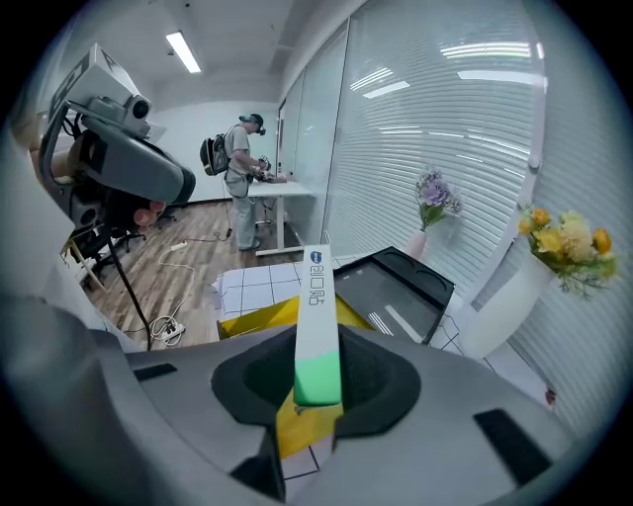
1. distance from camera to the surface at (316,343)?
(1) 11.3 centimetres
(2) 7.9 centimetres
2
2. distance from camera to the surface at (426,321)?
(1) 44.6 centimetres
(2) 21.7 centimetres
2
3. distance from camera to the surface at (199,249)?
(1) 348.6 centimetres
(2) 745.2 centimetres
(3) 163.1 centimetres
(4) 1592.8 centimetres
3
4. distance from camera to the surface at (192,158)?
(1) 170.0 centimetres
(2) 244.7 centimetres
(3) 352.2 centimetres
2
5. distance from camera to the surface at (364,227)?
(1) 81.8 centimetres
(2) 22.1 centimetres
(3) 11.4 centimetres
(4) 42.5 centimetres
1
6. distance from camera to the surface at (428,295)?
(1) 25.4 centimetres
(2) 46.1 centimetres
1
